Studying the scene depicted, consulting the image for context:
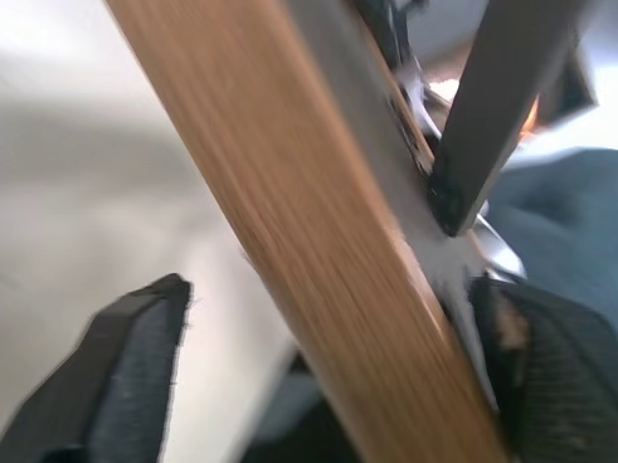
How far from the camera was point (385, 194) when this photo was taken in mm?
82

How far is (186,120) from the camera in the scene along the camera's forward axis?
0.082 m

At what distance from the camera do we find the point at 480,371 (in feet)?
0.276

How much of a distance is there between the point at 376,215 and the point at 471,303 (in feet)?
0.112

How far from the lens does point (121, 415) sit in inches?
2.57

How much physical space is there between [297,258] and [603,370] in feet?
0.149

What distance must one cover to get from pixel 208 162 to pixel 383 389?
0.155 feet

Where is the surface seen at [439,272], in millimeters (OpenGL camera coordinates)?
(24, -8, -94)

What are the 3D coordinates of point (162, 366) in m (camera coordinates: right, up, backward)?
(-0.026, -0.024, -0.087)

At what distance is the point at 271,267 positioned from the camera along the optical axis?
0.271 feet

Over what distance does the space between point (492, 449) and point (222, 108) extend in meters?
0.070

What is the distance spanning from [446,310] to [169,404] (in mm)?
52

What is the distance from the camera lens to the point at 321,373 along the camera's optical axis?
0.275 feet

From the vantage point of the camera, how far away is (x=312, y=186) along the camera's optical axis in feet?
0.260

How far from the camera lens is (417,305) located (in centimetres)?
7.7

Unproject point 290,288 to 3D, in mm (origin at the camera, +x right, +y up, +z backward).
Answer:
(-3, -10, -82)

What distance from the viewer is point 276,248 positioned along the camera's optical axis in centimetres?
8.2

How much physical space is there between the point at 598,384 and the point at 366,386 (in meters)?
0.033

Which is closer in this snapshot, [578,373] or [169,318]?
[578,373]
